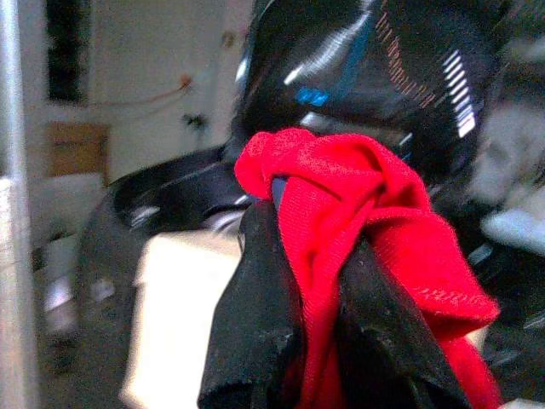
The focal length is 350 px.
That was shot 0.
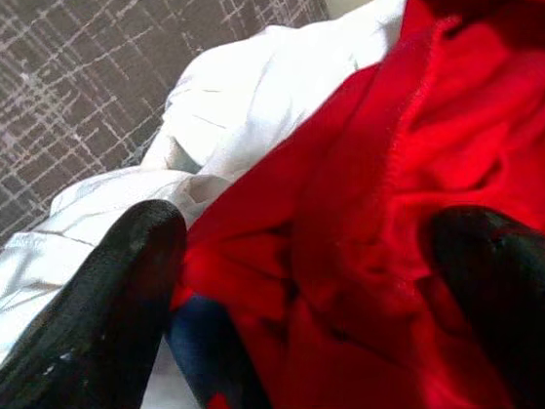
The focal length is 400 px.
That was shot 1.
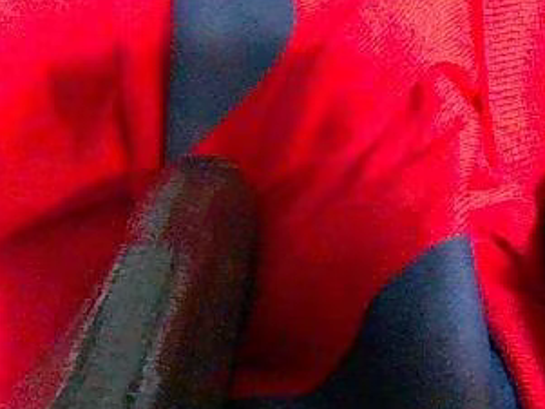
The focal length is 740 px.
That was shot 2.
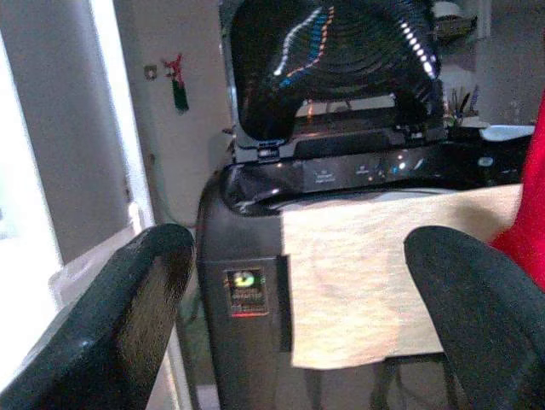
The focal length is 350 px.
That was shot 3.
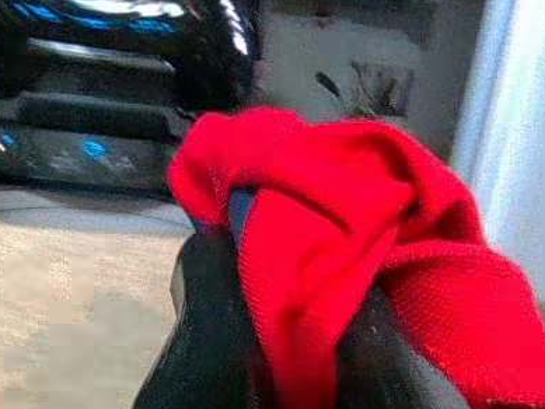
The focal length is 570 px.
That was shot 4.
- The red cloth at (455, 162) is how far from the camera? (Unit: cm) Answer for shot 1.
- Roughly 10.0 cm.
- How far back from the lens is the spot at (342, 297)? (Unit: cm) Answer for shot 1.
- About 8.2 cm from the camera.
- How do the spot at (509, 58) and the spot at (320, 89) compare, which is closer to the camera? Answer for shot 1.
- The spot at (509, 58) is nearer the lens.
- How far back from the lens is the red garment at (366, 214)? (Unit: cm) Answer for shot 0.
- Estimated at 7.4 cm.
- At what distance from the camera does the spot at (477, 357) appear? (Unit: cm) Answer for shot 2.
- The depth is 7.9 cm.
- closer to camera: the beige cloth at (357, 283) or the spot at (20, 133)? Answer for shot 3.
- the spot at (20, 133)
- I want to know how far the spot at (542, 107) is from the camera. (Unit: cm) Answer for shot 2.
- Approximately 9.5 cm.
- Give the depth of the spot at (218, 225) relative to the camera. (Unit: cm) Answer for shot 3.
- Estimated at 43.4 cm.
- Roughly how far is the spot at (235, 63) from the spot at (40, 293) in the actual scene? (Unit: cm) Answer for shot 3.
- About 54.8 cm.
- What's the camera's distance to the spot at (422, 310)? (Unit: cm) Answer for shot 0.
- The spot at (422, 310) sits about 7.2 cm away.
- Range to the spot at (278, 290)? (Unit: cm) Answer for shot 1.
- Estimated at 9.1 cm.
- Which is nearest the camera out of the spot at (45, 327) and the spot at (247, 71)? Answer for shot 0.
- the spot at (45, 327)
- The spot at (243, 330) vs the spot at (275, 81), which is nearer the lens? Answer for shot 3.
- That would be the spot at (243, 330).
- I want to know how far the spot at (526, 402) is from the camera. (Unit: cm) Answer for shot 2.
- Depth: 8.2 cm.
